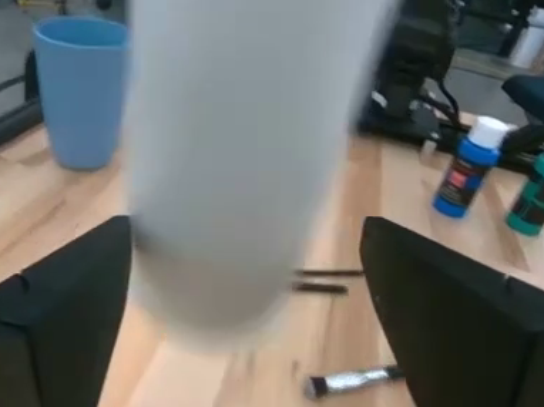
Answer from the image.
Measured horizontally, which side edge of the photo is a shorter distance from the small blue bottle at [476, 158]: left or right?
Right.
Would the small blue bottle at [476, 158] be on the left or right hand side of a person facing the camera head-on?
Left.
